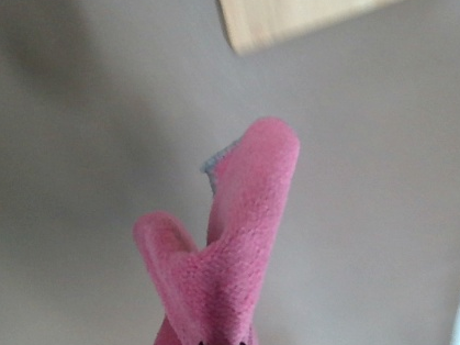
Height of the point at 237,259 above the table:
33.6cm
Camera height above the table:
42.8cm
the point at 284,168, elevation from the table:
30.8cm
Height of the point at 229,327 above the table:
34.4cm
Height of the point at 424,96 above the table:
0.0cm
